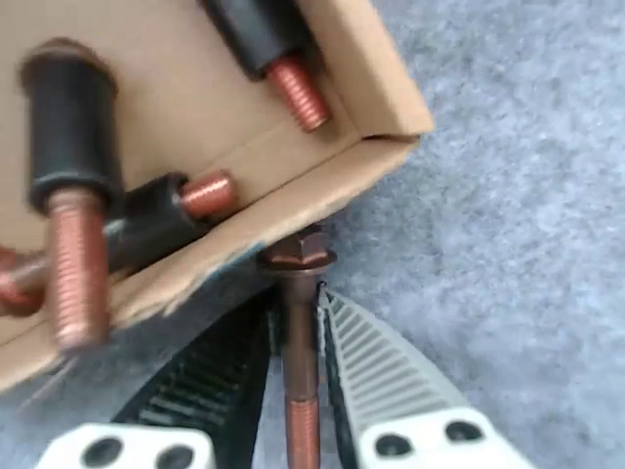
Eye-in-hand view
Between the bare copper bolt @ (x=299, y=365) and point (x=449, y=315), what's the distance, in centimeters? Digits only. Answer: 4.7
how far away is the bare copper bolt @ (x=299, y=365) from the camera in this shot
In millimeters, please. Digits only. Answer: 116
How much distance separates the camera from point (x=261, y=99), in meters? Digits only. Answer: 0.116
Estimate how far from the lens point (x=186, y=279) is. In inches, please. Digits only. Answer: 3.0
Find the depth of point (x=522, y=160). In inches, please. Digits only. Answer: 4.7
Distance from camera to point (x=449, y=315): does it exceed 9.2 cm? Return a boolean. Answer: true
